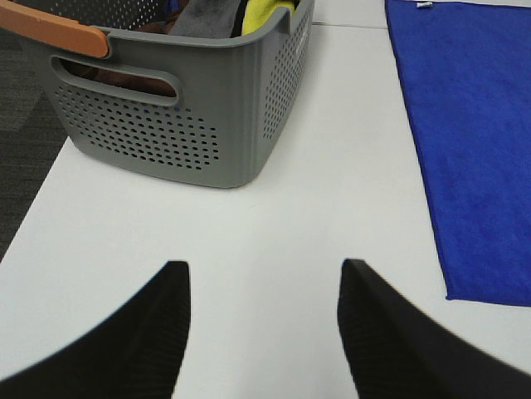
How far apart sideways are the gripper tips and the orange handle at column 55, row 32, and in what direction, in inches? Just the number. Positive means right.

-6.4

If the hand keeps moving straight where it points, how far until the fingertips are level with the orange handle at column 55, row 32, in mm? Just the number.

251

